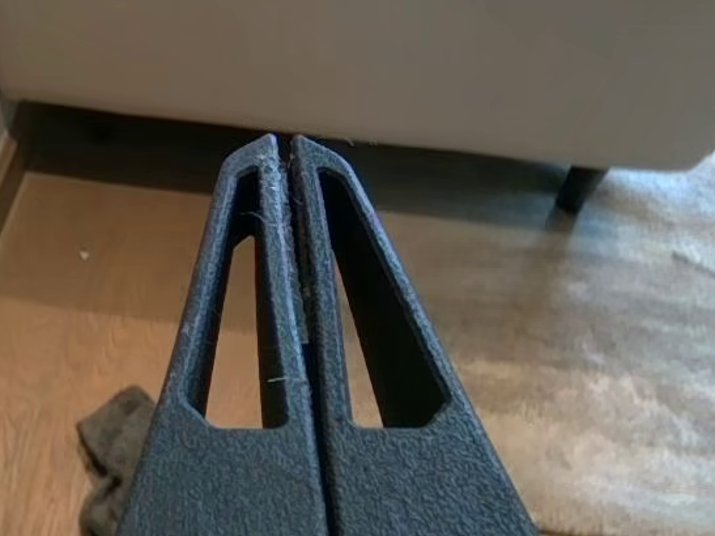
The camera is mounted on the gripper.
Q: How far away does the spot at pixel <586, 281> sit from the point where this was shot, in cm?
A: Roughly 113.2 centimeters from the viewpoint.
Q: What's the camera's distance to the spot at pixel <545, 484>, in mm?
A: Maybe 949 millimeters.
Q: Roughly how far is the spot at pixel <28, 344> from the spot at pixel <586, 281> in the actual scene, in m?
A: About 0.686 meters apart.
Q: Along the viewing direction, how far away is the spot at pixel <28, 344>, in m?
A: That's 0.945 meters.
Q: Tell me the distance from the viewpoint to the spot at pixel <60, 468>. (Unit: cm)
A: Its depth is about 86.5 centimeters.
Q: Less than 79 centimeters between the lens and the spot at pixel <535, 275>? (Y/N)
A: N.
